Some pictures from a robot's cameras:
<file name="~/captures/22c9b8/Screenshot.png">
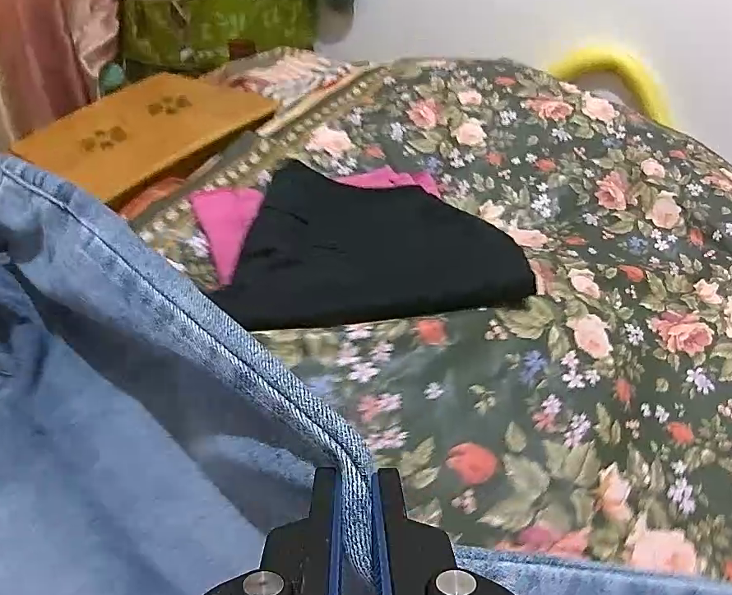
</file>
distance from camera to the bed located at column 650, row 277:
0.447m
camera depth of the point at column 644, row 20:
1.049m
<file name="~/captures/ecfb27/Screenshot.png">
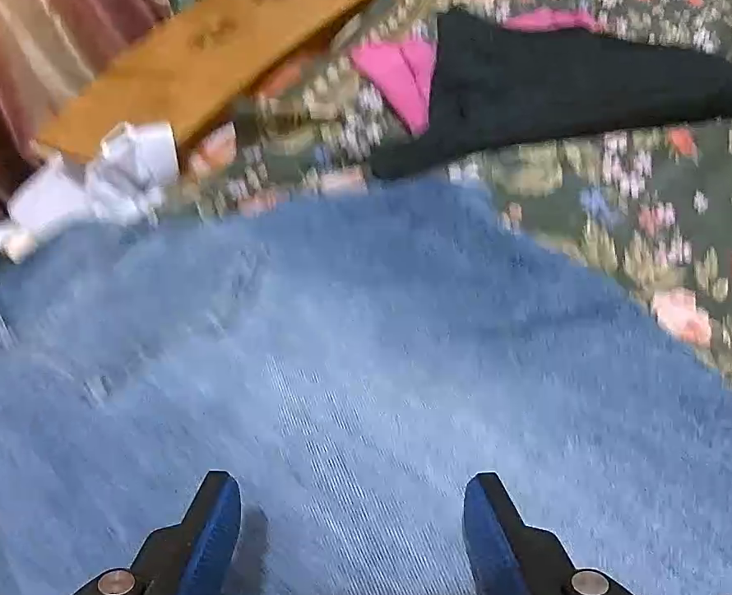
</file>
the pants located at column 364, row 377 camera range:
0.167m
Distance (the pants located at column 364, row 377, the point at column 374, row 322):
0.027m
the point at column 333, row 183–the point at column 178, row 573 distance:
0.323m
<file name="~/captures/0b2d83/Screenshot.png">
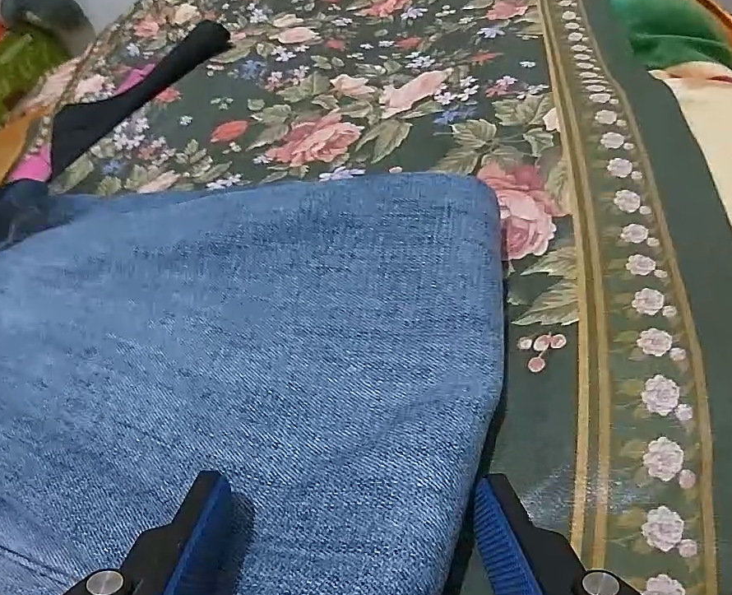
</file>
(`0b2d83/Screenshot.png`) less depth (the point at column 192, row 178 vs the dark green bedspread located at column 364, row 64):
the point at column 192, row 178
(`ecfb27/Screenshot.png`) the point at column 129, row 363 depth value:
0.190m
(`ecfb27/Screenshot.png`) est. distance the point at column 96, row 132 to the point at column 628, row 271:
0.623m
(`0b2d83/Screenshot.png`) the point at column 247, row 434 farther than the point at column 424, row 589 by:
0.043m
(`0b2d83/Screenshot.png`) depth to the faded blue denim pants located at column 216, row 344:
0.157m
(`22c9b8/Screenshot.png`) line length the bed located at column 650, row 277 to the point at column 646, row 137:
0.270m
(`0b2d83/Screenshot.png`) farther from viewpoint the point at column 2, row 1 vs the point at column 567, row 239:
the point at column 2, row 1
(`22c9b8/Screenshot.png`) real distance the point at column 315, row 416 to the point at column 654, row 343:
0.377m
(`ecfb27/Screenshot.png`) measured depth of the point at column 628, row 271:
0.226m
